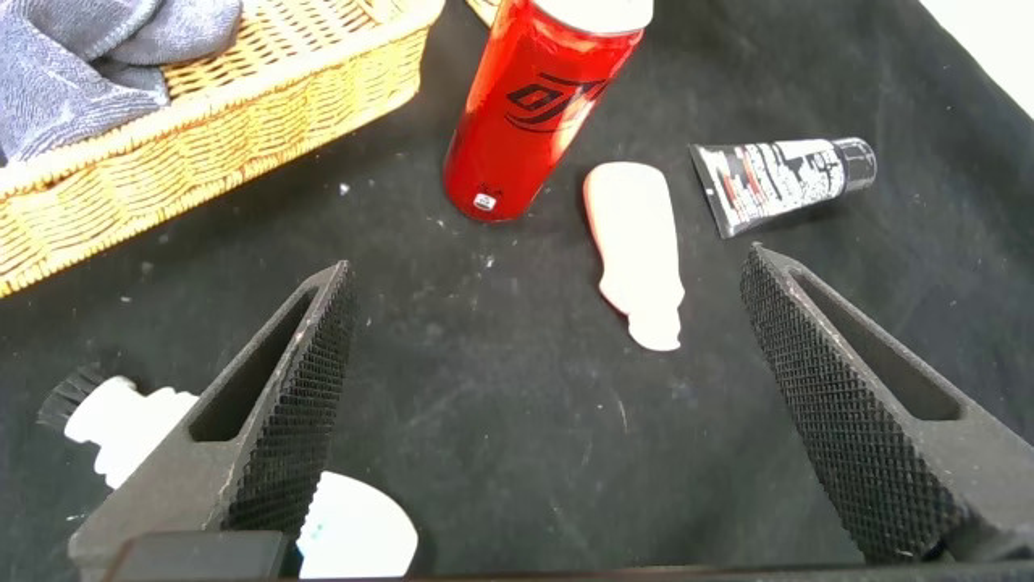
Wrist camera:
[request] Which one is closer to the lens, the can at pixel (561, 41) or the white curvy bottle at pixel (626, 186), in this image?
[reply] can
[request] Could you tell me how long the white curvy bottle at pixel (626, 186) is in the real world (metres)? Digits only.
[reply] 0.116
[request] How distant is the can at pixel (561, 41) from the dark printed tube at pixel (766, 178) (metres)? Digits only.
[reply] 0.246
